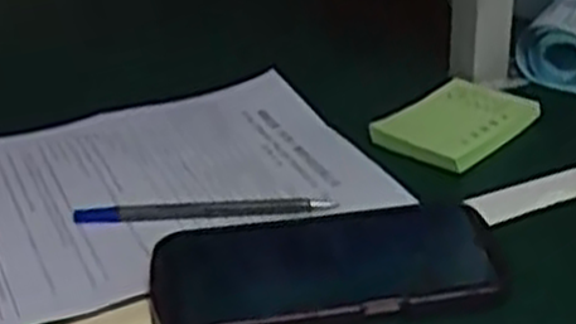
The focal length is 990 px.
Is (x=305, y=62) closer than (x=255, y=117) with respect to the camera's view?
No

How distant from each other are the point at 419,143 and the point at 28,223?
0.761 ft

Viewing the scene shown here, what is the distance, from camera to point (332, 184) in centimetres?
58.8

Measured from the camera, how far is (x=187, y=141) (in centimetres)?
65.3

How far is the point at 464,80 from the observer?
68.0 centimetres

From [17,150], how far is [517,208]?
31.9 cm

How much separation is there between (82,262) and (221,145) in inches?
5.33

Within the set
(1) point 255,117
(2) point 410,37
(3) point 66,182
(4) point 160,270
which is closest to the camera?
(4) point 160,270

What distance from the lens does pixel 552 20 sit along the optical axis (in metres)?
0.698

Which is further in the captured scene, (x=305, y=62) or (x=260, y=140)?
(x=305, y=62)

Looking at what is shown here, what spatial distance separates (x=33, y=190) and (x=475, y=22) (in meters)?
0.313

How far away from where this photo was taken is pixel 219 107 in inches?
27.03

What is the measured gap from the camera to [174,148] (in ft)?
2.124

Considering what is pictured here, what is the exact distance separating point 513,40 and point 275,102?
17.5 cm

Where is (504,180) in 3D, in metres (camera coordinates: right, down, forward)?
(0.129, 0.011, 0.584)

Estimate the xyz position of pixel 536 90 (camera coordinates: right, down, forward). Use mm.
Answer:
(173, -50, 683)

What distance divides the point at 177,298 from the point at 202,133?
20.7cm

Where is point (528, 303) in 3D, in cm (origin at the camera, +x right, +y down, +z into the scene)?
(11.8, 6.9, 47.9)

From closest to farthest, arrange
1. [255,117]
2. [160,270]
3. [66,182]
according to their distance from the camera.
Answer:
[160,270] → [66,182] → [255,117]

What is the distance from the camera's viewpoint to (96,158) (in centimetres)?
63.2

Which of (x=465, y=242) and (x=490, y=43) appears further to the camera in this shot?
(x=490, y=43)

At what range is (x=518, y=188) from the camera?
1.854 feet

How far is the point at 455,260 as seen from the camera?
50.7 centimetres
